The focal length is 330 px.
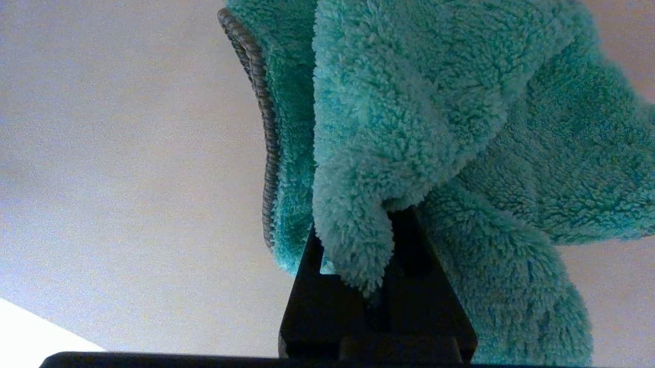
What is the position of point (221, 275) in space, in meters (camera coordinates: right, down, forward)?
(-0.043, 0.035, 0.135)

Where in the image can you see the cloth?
(435, 128)

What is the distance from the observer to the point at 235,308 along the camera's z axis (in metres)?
0.139

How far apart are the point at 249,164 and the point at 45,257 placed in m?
0.104

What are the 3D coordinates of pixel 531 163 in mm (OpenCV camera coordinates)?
(78, -9, 127)

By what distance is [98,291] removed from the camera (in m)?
0.146

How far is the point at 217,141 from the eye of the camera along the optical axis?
0.393 ft

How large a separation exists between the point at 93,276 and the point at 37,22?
100 millimetres

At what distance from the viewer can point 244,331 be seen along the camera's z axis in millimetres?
142

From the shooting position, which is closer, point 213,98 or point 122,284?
point 213,98

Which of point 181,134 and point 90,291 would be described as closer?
point 181,134

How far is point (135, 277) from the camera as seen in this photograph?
140 mm

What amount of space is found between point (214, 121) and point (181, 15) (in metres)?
0.035

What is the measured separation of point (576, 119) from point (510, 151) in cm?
2.7

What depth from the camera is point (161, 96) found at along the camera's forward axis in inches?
4.61

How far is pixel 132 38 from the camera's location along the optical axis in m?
0.113

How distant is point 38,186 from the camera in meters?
0.133

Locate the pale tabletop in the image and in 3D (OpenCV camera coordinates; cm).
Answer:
(128,179), at (-7.7, -0.3, 12.8)
